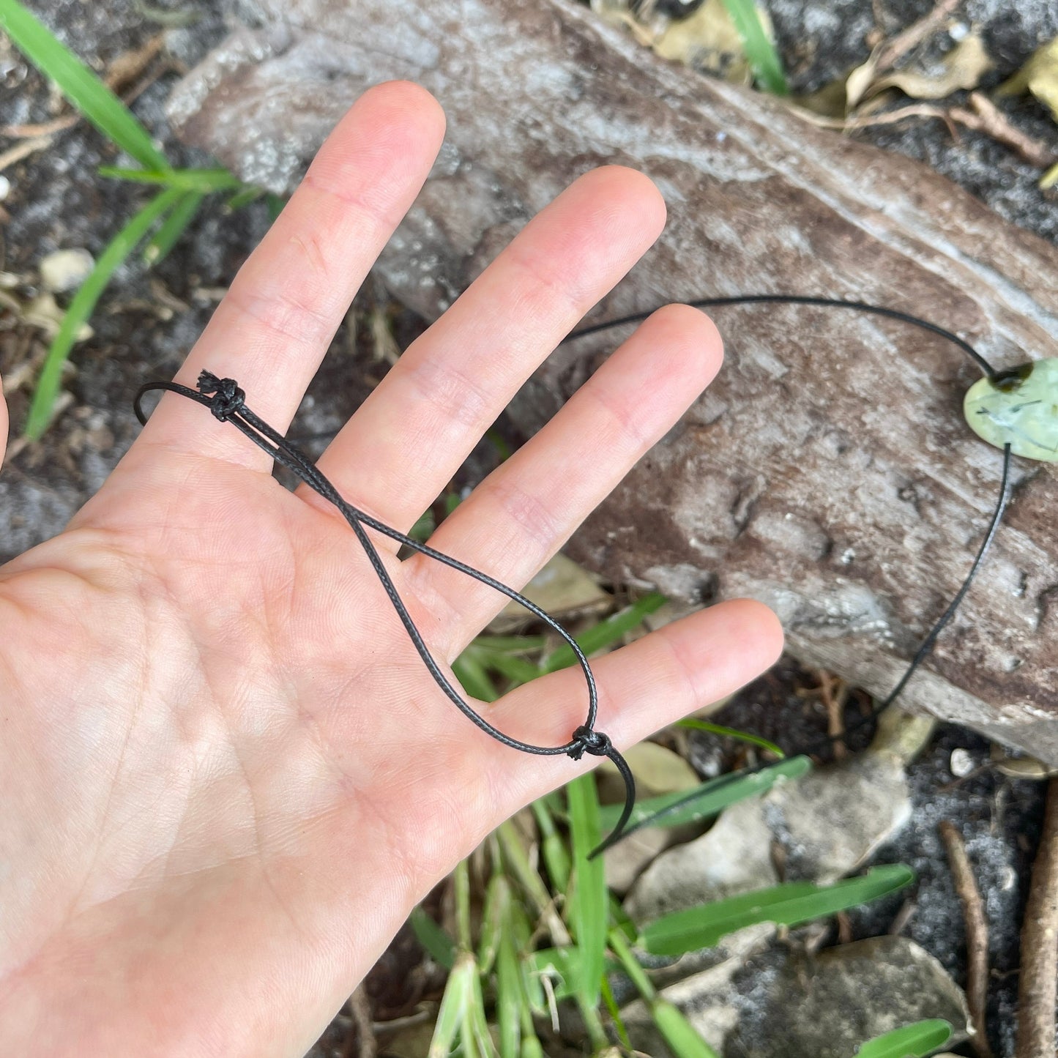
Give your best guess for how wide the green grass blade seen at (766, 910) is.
0.9 cm.
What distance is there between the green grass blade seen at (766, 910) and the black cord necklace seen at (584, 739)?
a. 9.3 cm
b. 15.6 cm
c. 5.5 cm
a.
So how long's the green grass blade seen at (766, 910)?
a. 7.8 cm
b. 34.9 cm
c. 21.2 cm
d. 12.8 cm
a.
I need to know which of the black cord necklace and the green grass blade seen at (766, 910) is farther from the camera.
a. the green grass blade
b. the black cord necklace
a.
